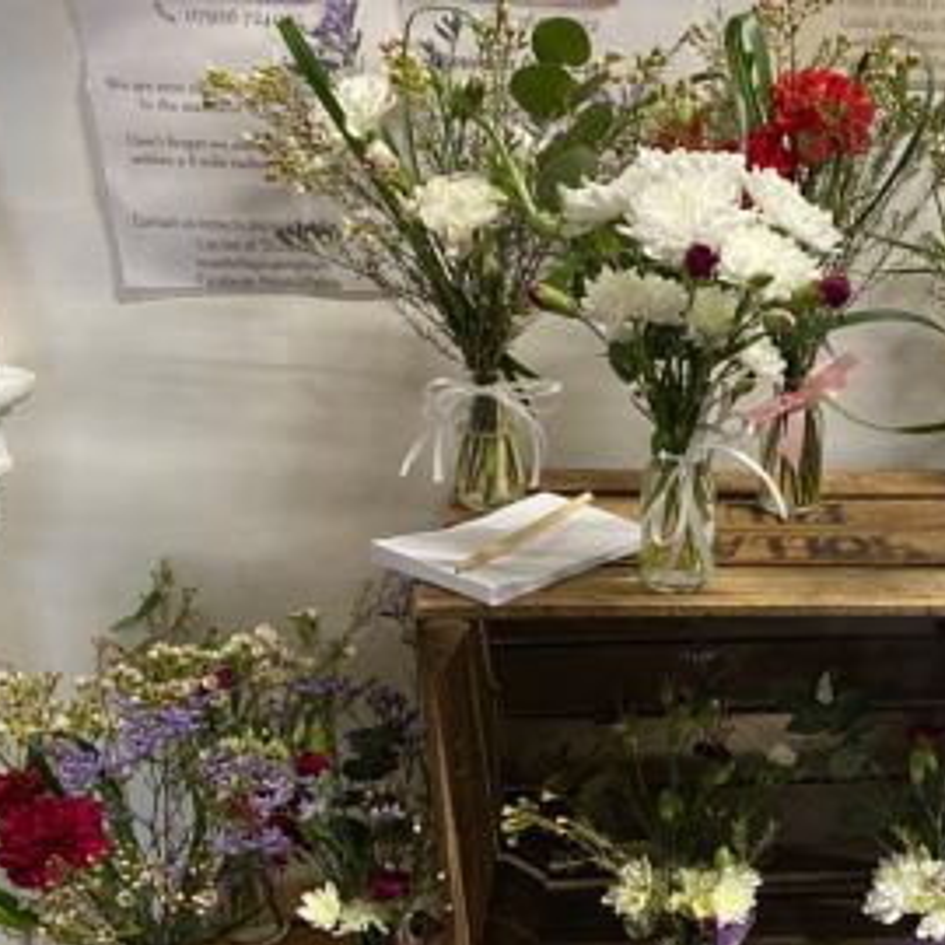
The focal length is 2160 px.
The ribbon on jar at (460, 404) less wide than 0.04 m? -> no
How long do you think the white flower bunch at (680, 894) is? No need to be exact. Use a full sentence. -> The true length of the white flower bunch at (680, 894), not its pixel size, is 0.1 m.
